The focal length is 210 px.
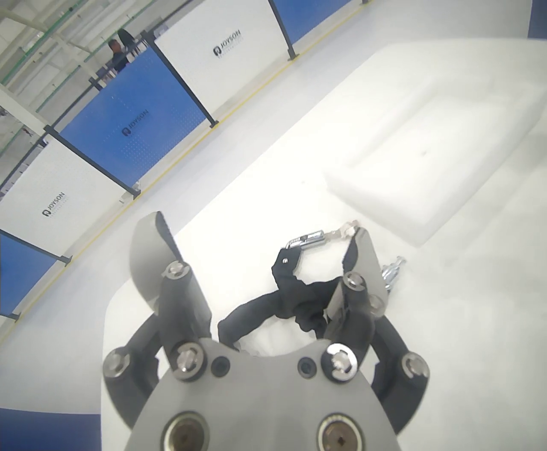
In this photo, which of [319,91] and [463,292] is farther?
[319,91]

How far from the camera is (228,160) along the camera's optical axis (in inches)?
79.48

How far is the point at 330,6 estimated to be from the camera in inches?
91.15

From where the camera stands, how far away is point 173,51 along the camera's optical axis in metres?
2.118

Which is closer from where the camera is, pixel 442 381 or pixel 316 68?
pixel 442 381

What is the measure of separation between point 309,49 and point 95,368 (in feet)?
13.356

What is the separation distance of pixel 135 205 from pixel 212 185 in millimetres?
1474

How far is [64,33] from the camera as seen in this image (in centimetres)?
292.3

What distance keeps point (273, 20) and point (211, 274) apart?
3135 mm

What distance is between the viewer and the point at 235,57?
2401mm

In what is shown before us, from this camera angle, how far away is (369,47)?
188.7cm

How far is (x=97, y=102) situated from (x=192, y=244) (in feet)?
8.972

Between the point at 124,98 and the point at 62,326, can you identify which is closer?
the point at 62,326

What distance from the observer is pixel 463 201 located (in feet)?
0.710

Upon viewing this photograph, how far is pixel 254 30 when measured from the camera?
2268 mm

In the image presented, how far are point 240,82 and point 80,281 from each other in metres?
3.115

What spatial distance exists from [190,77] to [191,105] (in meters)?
0.309

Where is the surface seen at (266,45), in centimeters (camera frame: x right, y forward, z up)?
(1.7, 243.8, 222.9)

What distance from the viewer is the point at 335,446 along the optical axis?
0.145ft

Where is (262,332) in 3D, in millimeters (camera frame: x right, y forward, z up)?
(-4, 261, -138)

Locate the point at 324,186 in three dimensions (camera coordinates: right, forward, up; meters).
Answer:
(0.100, 0.346, 0.065)

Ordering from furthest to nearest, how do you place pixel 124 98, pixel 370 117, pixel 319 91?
pixel 124 98, pixel 319 91, pixel 370 117

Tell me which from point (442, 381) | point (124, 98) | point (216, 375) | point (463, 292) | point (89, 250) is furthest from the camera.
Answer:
point (89, 250)
